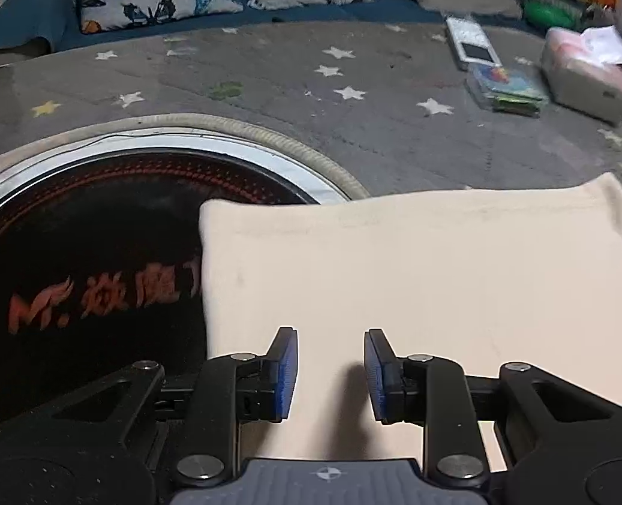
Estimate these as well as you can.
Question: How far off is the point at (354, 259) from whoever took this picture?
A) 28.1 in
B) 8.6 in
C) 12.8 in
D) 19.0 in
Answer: B

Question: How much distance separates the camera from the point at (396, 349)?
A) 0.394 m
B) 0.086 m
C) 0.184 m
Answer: C

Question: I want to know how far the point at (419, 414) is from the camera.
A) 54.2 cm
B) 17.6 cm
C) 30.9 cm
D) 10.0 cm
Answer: D

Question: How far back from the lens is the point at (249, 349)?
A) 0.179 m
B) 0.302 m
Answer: A

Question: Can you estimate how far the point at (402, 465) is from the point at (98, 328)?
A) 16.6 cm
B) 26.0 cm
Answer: A

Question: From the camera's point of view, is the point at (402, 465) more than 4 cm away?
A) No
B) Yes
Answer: B

